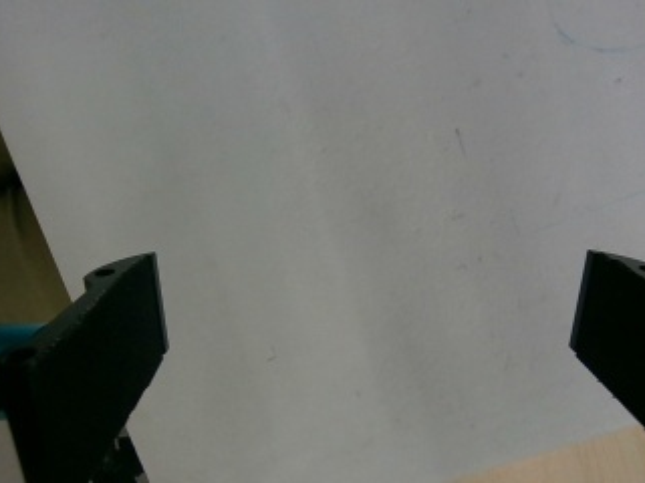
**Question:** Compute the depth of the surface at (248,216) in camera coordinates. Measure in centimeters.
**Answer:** 23.5 cm.

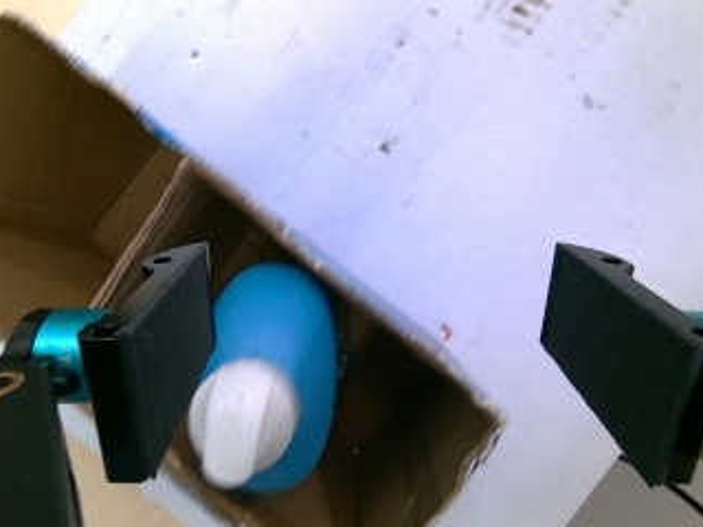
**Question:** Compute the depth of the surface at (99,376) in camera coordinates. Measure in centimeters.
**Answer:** 6.8 cm.

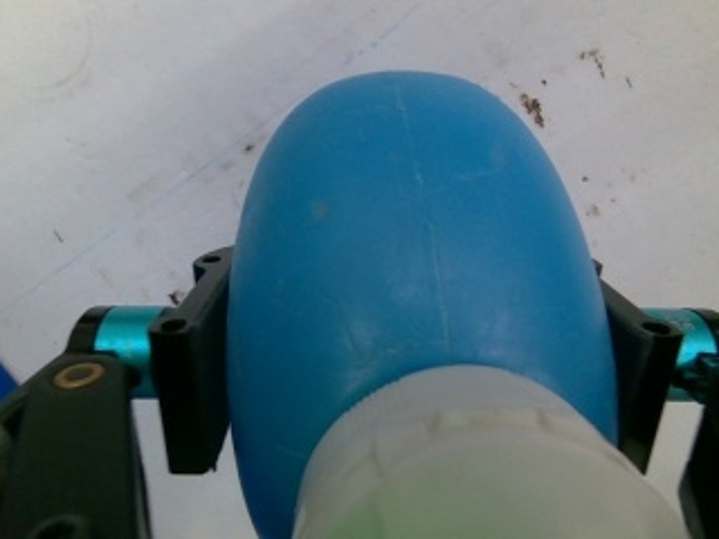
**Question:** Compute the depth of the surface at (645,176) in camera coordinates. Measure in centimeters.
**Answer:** 22.2 cm.

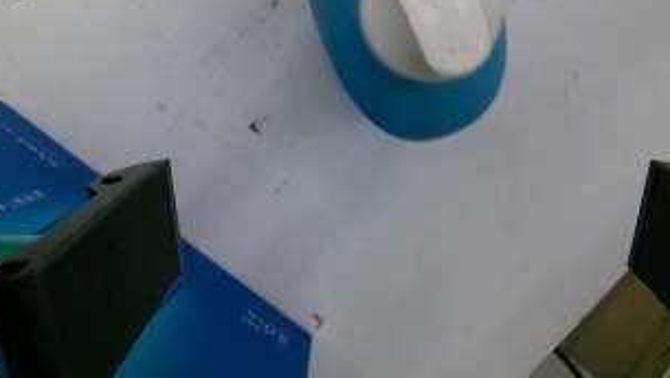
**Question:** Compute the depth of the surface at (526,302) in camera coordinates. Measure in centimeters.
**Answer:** 32.3 cm.

